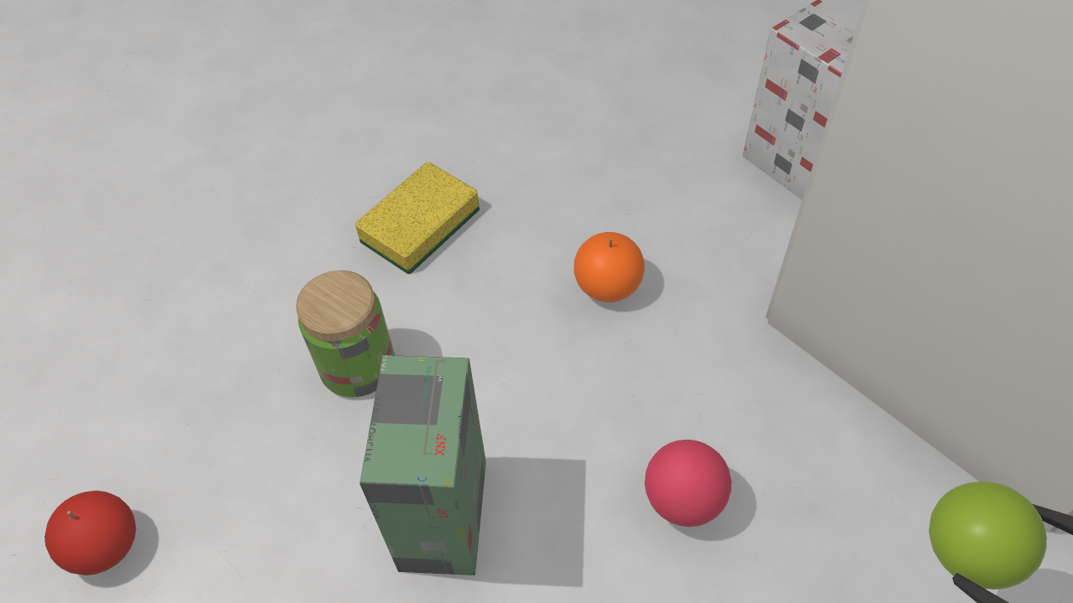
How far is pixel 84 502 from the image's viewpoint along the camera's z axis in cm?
69.3

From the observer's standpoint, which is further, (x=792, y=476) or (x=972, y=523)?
(x=792, y=476)

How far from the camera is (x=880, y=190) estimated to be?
0.639m

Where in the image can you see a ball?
[687, 482]

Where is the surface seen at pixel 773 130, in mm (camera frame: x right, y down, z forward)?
(232, -168, 900)

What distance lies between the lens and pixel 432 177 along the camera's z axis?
0.916 m

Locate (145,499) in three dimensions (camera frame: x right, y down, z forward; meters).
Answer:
(-0.321, 0.163, 0.754)

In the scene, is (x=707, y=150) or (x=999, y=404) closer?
(x=999, y=404)

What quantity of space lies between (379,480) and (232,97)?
620mm

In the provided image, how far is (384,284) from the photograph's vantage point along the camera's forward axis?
87.6cm

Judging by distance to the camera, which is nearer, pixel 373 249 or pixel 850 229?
pixel 850 229

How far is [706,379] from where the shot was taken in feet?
2.644

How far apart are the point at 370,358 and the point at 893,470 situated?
0.439 metres

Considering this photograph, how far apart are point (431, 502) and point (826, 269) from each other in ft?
1.195

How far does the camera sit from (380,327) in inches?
29.80

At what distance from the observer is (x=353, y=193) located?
94.5 cm

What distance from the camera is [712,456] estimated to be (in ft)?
2.288

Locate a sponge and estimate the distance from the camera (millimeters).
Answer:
(417, 217), 885 millimeters

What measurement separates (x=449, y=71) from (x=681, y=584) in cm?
62.9
